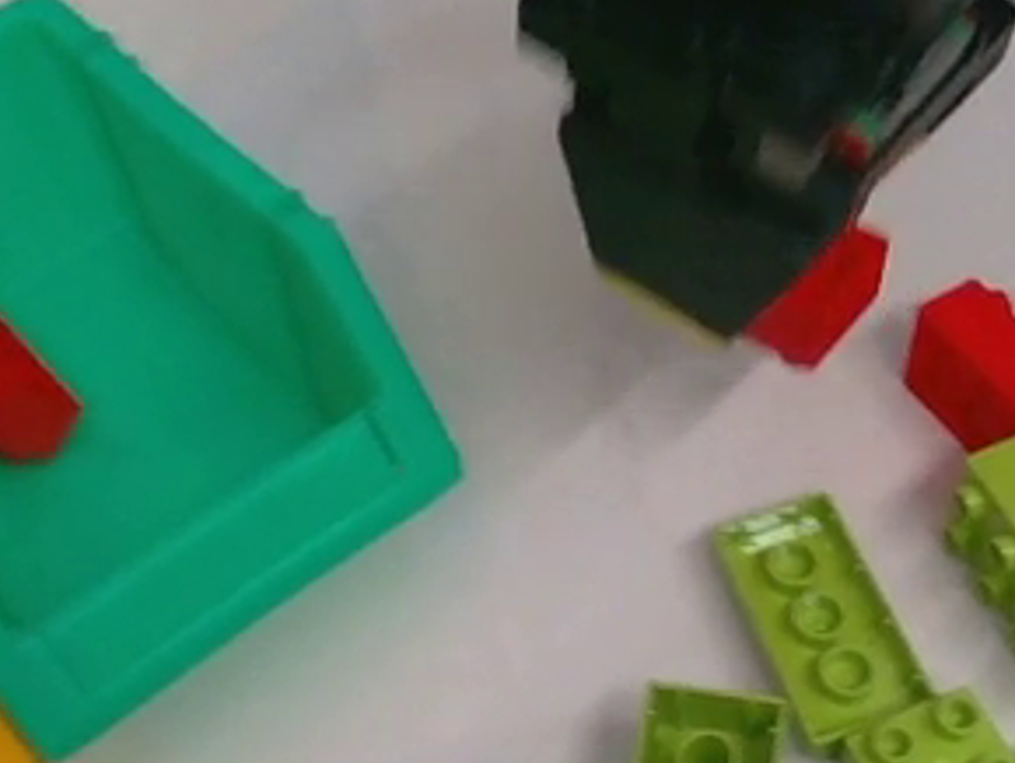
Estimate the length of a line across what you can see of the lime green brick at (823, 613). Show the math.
True size ≈ 3.1 cm
Opposite edges: (764, 645), (876, 586)
Size in pixels = √((876 − 764)² + (645 − 586)²) = 127 px
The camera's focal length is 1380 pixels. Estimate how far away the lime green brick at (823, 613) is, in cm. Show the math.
Distance from the camera = focal length × true size / size in pixels = 1380 × 3.1 / 127 = 33.7 cm
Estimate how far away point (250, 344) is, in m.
0.39
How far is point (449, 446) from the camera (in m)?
0.34
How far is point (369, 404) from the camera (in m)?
0.33
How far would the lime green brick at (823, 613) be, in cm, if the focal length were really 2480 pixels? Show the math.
Distance from the camera = focal length × true size / size in pixels = 2480 × 3.1 / 127 = 60.5 cm
